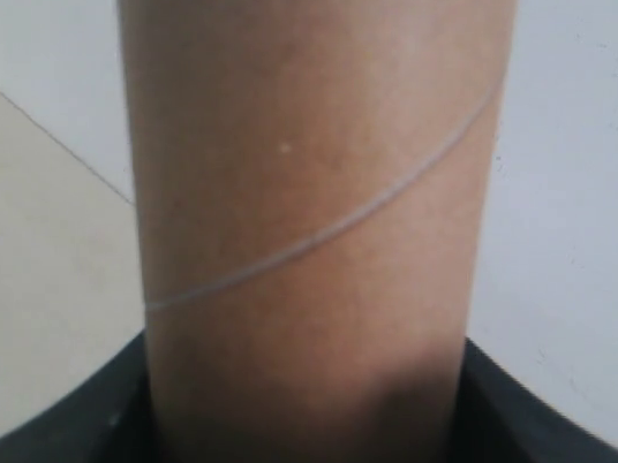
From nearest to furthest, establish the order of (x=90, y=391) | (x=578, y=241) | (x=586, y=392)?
1. (x=90, y=391)
2. (x=578, y=241)
3. (x=586, y=392)

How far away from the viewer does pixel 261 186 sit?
0.062 meters

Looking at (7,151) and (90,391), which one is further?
(7,151)

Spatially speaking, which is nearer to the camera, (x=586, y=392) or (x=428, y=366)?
(x=428, y=366)

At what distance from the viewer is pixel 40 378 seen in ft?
1.511

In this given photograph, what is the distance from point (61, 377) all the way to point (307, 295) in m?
0.458

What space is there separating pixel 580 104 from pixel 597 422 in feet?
0.700

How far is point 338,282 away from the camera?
67mm

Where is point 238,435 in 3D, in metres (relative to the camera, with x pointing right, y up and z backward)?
(-0.009, -0.027, -0.076)

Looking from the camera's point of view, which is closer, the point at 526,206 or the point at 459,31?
the point at 459,31

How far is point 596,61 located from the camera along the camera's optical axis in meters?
0.308

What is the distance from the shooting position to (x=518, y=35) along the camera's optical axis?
0.327 m

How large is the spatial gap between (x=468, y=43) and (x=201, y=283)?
0.137 ft

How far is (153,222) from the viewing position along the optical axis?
71 millimetres

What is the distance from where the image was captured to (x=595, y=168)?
329 mm

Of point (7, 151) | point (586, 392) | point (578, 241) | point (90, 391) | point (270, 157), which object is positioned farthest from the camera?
point (7, 151)

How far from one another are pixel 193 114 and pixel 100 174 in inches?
25.77

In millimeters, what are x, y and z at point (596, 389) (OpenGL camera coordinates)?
(188, -103, -381)

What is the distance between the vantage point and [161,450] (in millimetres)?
92

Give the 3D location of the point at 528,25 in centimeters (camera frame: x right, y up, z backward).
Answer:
(12.5, 11.7, -32.1)

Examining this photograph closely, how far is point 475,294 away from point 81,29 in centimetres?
47.8

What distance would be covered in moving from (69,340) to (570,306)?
393 mm

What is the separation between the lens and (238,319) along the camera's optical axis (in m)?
0.069
